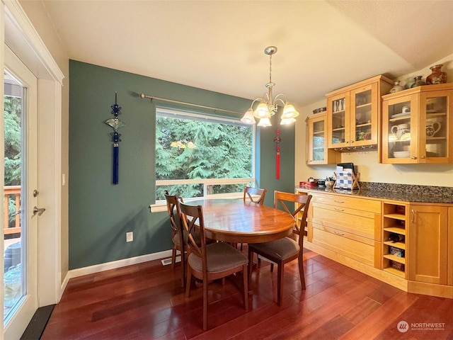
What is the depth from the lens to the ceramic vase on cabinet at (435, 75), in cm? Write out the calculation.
Edges: (425, 78), (446, 78)
True size across the line of sight ≈ 23.2 cm
Apparent size = 446 - 425 = 21 px
Focal length ≈ 190 px
Depth = focal length × true size / apparent size = 190 × 23.2 / 21 = 209.9 cm
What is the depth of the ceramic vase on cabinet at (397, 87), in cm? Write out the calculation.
Edges: (390, 89), (403, 89)
True size across the line of sight ≈ 16.4 cm
Apparent size = 403 - 390 = 13 px
Depth = focal length × true size / apparent size = 190 × 16.4 / 13 = 239.7 cm
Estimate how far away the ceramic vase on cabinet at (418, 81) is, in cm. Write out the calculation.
Edges: (410, 87), (425, 83)
True size across the line of sight ≈ 18.1 cm
Apparent size = √((425 - 410)² + (87 - 83)²) = 16 px
Depth = focal length × true size / apparent size = 190 × 18.1 / 16 = 214.9 cm
